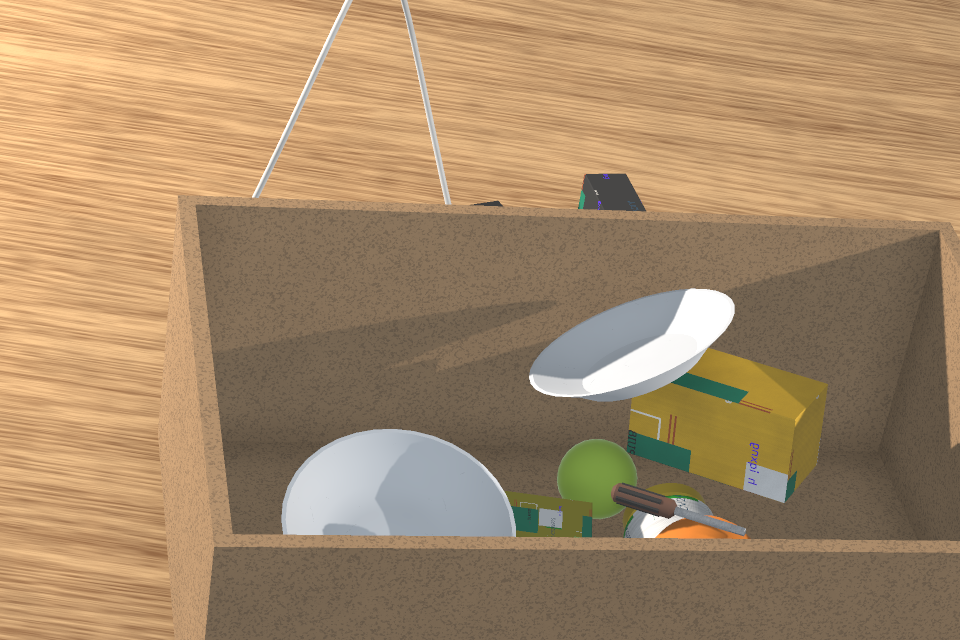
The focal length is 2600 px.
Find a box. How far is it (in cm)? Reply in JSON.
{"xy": [733, 424], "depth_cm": 189.5}
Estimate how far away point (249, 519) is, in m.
1.951
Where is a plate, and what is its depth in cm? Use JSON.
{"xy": [633, 346], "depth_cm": 195.1}
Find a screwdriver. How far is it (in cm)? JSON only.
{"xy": [664, 507], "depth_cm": 178.4}
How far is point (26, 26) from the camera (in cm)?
252.9
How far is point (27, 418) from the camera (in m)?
2.020
